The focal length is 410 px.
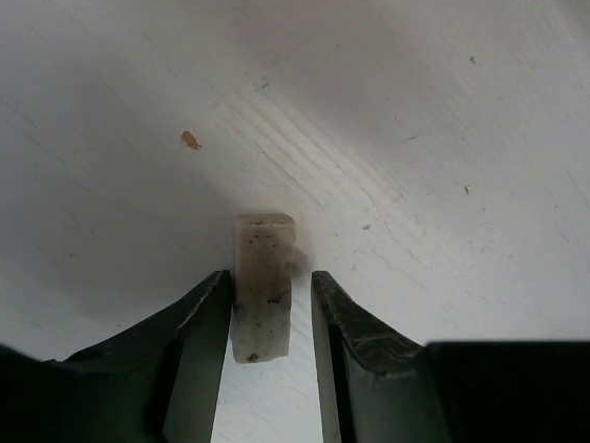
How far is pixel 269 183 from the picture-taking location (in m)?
0.14

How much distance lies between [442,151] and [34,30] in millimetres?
135

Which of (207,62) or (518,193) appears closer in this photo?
(207,62)

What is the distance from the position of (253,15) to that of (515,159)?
4.39 inches

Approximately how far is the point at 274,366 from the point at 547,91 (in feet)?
0.49

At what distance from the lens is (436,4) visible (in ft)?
0.45

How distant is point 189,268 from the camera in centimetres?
14.3

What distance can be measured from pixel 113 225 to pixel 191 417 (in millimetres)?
68

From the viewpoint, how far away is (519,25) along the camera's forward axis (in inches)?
5.73

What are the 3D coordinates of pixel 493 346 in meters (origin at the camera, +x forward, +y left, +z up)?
(0.035, -0.017, -0.011)

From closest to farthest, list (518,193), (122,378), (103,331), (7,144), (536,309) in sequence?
(122,378) → (7,144) → (103,331) → (518,193) → (536,309)

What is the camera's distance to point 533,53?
0.492 ft

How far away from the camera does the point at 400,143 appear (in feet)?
0.48

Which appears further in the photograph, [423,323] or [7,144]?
[423,323]

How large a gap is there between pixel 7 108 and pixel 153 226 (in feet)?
0.17

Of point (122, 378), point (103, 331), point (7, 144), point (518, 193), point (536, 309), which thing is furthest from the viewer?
point (536, 309)

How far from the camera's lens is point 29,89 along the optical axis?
11.5 cm

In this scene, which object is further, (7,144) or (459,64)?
(459,64)

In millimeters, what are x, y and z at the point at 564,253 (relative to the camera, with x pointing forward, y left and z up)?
(183, -119, -14)

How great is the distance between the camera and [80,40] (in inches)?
4.52

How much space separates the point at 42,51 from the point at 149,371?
9.8cm

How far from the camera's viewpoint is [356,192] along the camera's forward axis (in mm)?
149

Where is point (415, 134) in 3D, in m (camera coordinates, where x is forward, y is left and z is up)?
(0.148, -0.043, 0.031)
